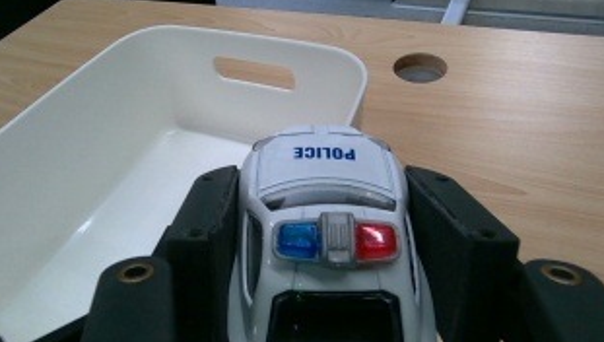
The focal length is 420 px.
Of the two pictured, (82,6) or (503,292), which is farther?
(82,6)

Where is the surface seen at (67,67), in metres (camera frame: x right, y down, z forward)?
(-0.278, -0.123, 0.487)

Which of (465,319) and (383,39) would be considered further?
(383,39)

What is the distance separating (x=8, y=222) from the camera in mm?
263

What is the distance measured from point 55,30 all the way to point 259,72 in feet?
1.090

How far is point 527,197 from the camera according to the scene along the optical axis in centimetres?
29.3

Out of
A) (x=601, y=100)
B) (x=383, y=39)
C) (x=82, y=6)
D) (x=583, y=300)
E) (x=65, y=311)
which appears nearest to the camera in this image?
(x=583, y=300)

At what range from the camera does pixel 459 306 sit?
75mm

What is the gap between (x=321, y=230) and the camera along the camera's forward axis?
3.00 inches

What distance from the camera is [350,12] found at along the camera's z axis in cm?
175.5

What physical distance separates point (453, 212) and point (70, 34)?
60.2 cm

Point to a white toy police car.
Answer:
(325, 257)

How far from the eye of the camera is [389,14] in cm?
171.2

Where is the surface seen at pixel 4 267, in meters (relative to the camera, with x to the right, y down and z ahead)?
(-0.195, 0.063, 0.266)

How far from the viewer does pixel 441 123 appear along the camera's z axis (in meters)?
0.352

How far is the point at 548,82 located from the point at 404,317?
371 millimetres

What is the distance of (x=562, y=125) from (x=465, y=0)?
1.507 m

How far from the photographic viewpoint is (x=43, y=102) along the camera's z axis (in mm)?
272
